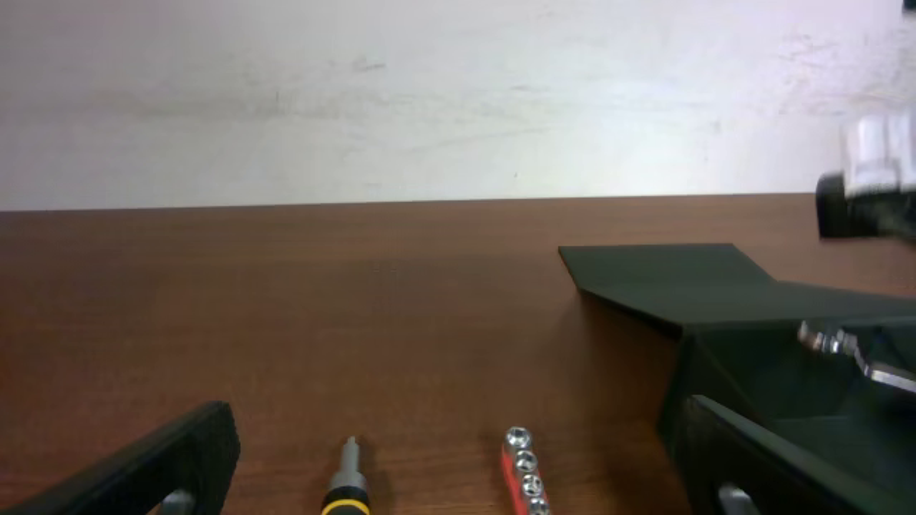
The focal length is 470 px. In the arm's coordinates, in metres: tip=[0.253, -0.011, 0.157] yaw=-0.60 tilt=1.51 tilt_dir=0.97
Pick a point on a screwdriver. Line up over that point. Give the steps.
Screwdriver: pixel (348, 484)
Where the gripper would land: below the picture
Error right in the picture ≈ -0.055 m
Error up in the picture ≈ 0.088 m
Picture right, in the arm's axes = (cos(yaw), sin(yaw)) = (cos(-0.60), sin(-0.60)) = (0.825, -0.565)
Picture up, in the arm's axes = (-sin(yaw), cos(yaw)) = (0.565, 0.825)
Move = error right × picture right + error up × picture up = -0.055 × (0.825, -0.565) + 0.088 × (0.565, 0.825) = (0.004, 0.104) m
Target = tip + move = (0.253, -0.011) + (0.004, 0.104) = (0.257, 0.093) m
Length of the move = √(0.004² + 0.104²) = 0.104 m
Already lined up (within 0.02 m)? 0.104 ≥ 0.02, so no
